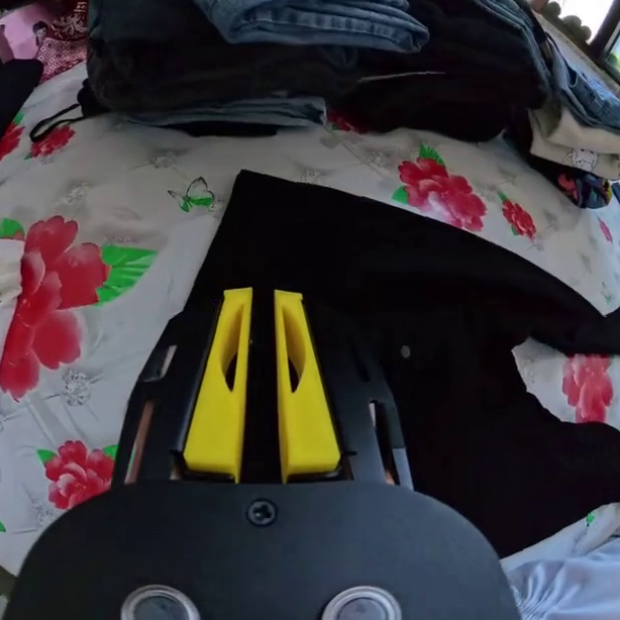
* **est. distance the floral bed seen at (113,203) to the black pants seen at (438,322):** 431 millimetres
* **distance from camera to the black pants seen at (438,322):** 319 millimetres
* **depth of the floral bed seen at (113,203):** 294 millimetres
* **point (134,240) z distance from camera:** 284 millimetres
